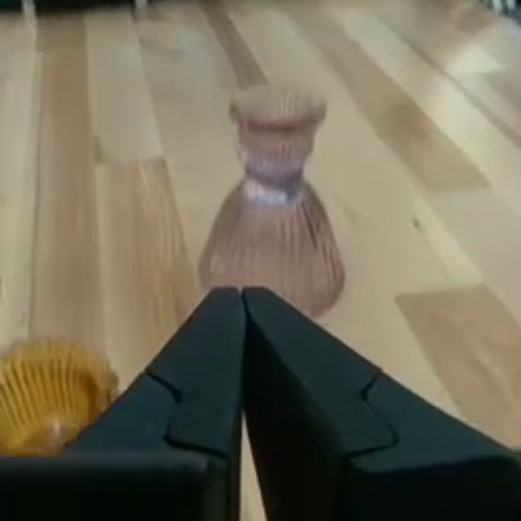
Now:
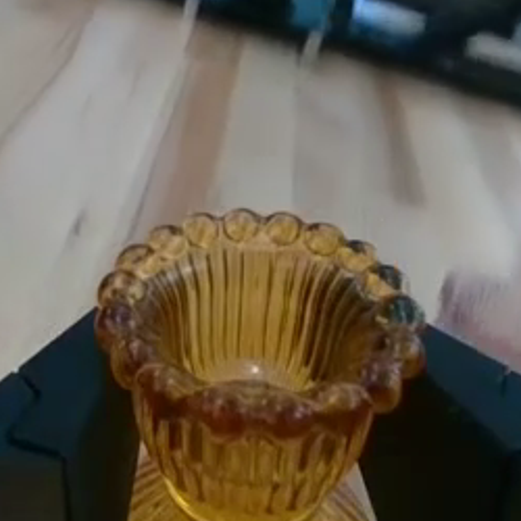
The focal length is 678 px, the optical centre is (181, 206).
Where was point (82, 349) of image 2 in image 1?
on the gripper
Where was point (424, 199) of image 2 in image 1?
[264, 79]
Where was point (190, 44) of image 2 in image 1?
[40, 38]
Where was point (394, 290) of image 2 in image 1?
moved
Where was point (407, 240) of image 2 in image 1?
hidden
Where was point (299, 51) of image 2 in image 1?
[132, 9]
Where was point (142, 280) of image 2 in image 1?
moved
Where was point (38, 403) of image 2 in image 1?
on the gripper
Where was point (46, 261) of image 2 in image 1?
out of view
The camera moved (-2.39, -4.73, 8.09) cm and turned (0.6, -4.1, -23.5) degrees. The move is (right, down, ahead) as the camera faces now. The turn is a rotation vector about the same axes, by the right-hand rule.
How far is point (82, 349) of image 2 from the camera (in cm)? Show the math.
Match in image 1: it moves with the camera, so can't triangulate
Depth by eye ≈ 8.2 cm
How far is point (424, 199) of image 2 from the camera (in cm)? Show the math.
Match in image 1: (264, 79)
Lens distortion: small
Without the rotation = (264, 79) rotated by (-0.6, 4.1, 23.5) degrees = (355, 138)
Disparity in x = 355 - 424 = -69 px
Pixels from centre = 355 - 181 = 174 px
Depth = (focal length × move right - pixels from centre × move ahead) / disparity = (678 × (-2.39) - 174 × 8.09) / (-69) = (-1620.42 - 1407.66) / (-69) = -3028.08 / (-69) = 43.9 cm
